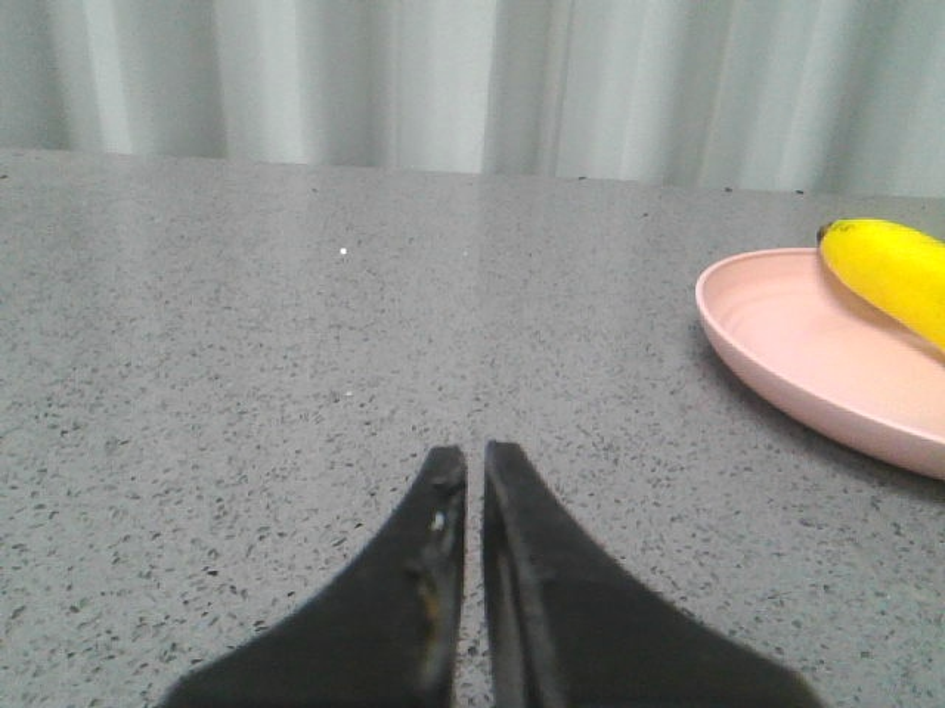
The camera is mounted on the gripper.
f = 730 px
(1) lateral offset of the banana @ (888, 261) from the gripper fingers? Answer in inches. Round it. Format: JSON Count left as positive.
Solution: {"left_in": -8}
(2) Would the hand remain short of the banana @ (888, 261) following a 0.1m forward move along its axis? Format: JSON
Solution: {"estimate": true}
